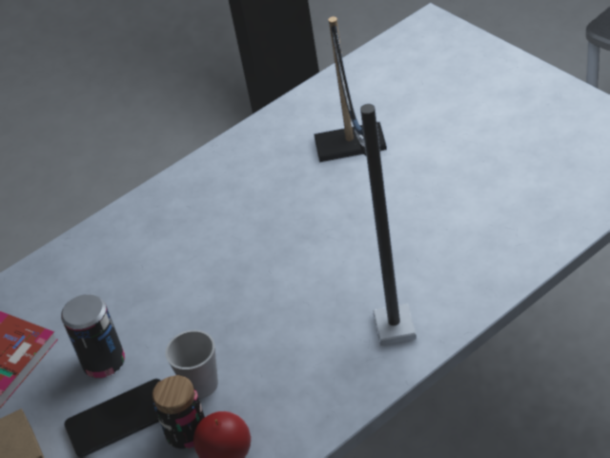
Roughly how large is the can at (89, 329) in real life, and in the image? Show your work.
Real span ≈ 13.0 cm
Edges: (77, 296), (108, 375)
Span in pixels = √((108 - 77)² + (375 - 296)²) = 85 px
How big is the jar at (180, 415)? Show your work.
Real span ≈ 10.6 cm
Edges: (167, 377), (191, 446)
Span in pixels = √((191 - 167)² + (446 - 377)²) = 73 px
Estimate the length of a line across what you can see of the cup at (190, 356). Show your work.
Real span ≈ 8.1 cm
Edges: (188, 330), (193, 386)
Span in pixels = √((193 - 188)² + (386 - 330)²) = 56 px
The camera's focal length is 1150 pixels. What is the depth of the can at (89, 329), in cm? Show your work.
Distance from the camera = focal length · real span / span in pixels = 1150 · 13.0 / 85 = 175.9 cm
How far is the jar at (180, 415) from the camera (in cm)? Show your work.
Distance from the camera = focal length · real span / span in pixels = 1150 · 10.6 / 73 = 167.0 cm
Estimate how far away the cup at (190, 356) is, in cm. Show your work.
Distance from the camera = focal length · real span / span in pixels = 1150 · 8.1 / 56 = 166.3 cm
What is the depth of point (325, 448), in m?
1.57
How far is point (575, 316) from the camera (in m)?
2.64
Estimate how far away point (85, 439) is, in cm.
163.1
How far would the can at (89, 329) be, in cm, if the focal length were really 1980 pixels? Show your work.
Distance from the camera = focal length · real span / span in pixels = 1980 · 13.0 / 85 = 302.8 cm
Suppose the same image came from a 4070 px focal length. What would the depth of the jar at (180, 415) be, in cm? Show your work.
Distance from the camera = focal length · real span / span in pixels = 4070 · 10.6 / 73 = 591.0 cm
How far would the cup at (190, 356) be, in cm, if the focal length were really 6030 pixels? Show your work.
Distance from the camera = focal length · real span / span in pixels = 6030 · 8.1 / 56 = 872.2 cm
